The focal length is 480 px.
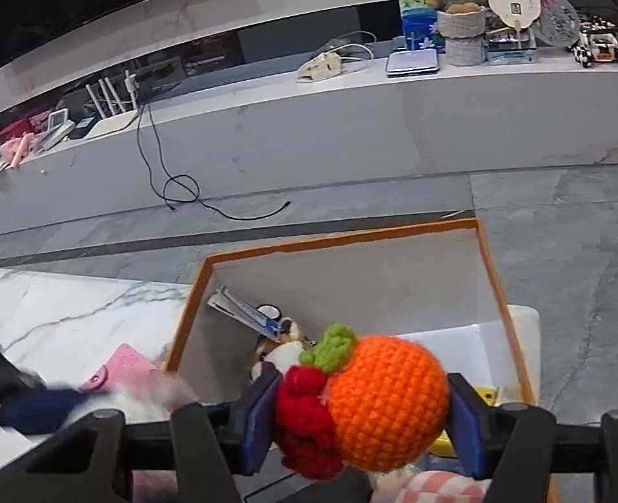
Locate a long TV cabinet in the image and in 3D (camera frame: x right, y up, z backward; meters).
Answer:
(307,116), at (-0.008, 0.369, -1.297)

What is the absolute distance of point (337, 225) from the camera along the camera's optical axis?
1253 mm

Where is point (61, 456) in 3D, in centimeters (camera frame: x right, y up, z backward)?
(-4.5, -3.5, -7.3)

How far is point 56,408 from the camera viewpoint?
0.482 ft

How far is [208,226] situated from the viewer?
1417 mm

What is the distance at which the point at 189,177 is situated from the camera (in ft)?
4.901

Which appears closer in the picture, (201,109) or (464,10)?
(464,10)

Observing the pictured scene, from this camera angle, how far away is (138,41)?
148.0cm

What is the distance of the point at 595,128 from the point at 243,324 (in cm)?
119.2

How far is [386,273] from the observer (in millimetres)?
362

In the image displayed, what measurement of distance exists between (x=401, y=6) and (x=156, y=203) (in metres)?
1.001

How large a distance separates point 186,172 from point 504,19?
1.046m

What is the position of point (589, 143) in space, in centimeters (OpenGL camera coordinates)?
(76.8, 31.0, -115.8)

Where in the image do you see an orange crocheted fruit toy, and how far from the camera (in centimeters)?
(386, 401), 10.3 centimeters

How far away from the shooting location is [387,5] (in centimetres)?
131.5

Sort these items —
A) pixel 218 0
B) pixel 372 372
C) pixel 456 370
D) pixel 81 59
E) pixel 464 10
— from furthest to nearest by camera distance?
1. pixel 81 59
2. pixel 218 0
3. pixel 464 10
4. pixel 456 370
5. pixel 372 372

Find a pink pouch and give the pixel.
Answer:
[124,366]

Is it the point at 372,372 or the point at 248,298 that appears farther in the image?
the point at 248,298

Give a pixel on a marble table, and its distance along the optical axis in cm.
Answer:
(44, 310), 58.0 cm

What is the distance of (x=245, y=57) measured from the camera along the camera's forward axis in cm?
151.4

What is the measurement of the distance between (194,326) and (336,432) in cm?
24.0
